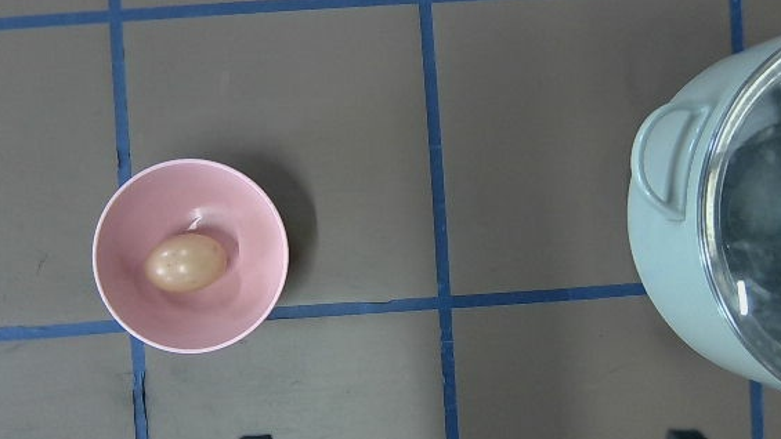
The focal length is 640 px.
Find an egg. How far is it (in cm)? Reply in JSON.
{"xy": [187, 261], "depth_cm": 46.7}
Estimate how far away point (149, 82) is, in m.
0.494
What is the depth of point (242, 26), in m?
0.494
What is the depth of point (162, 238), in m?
0.486
